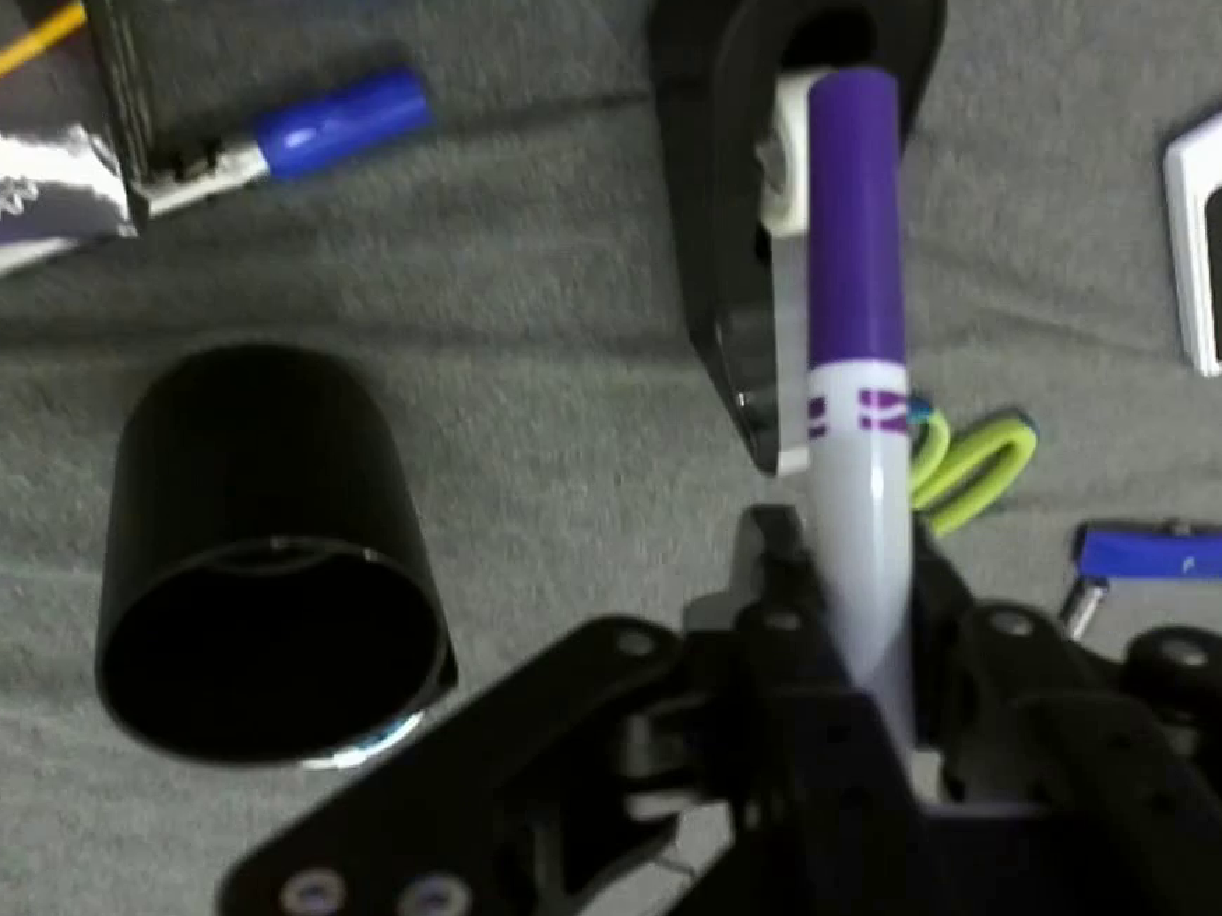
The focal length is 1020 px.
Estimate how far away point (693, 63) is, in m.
0.260
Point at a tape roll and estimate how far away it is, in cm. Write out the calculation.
Position in the image: (781, 186)
Opposite edges: (777, 237), (799, 72)
Apparent span = √((799 - 777)² + (237 - 72)²) = 166 px
Real span ≈ 4.5 cm
Distance = focal length · real span / apparent span = 1020 · 4.5 / 166 = 27.7 cm
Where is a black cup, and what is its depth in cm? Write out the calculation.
Position in the image: (273, 647)
Opposite edges: (192, 358), (299, 759)
Apparent span = √((299 - 192)² + (759 - 358)²) = 415 px
Real span ≈ 12.1 cm
Distance = focal length · real span / apparent span = 1020 · 12.1 / 415 = 29.7 cm
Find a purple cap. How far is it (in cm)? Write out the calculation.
Position in the image: (856, 144)
Opposite edges: (848, 69), (858, 359)
Apparent span = √((858 - 848)² + (359 - 69)²) = 290 px
Real span ≈ 4.4 cm
Distance = focal length · real span / apparent span = 1020 · 4.4 / 290 = 15.5 cm
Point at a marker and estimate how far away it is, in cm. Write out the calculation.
Position in the image: (862, 535)
Opposite edges: (808, 410), (908, 408)
Apparent span = √((908 - 808)² + (410 - 408)²) = 100 px
Real span ≈ 1.4 cm
Distance = focal length · real span / apparent span = 1020 · 1.4 / 100 = 14.3 cm
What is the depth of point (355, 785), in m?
0.095
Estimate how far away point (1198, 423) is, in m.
0.486
